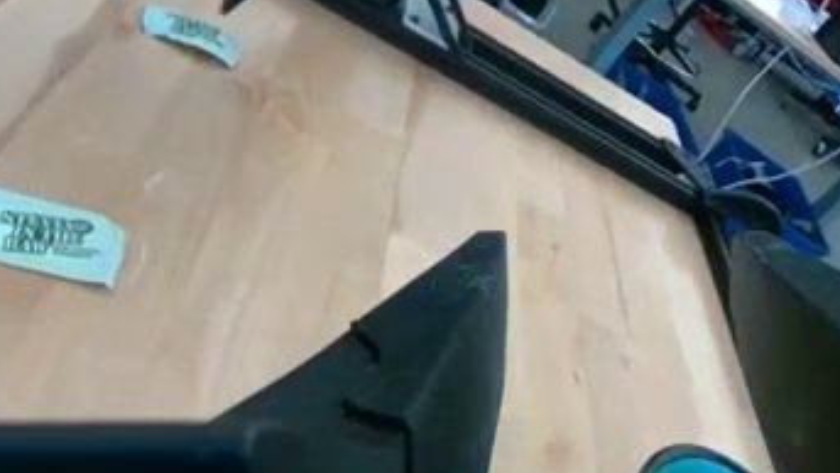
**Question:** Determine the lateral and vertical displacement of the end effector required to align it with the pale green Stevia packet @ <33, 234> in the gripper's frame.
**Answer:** left by 22.0 cm, down by 9.9 cm

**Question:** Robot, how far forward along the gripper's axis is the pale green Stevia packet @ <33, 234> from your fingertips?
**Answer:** 19.2 cm

